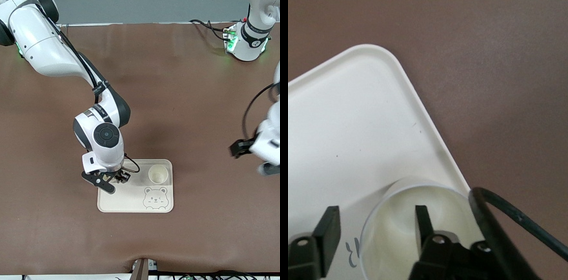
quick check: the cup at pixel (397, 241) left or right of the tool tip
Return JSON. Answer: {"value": "right"}
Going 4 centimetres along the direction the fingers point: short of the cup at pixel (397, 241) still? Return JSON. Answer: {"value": true}
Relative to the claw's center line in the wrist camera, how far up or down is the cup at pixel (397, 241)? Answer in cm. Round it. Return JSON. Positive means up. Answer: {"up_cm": -5}
